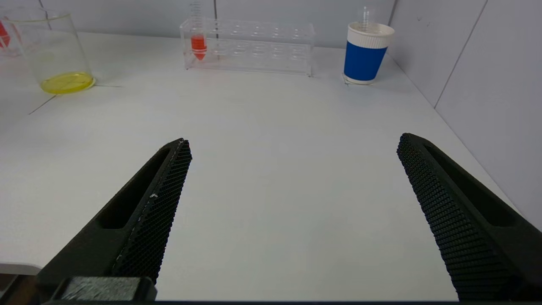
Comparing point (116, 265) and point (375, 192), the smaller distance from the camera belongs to point (116, 265).
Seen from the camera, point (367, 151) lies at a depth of 35 centimetres.
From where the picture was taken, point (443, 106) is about 42 centimetres away.
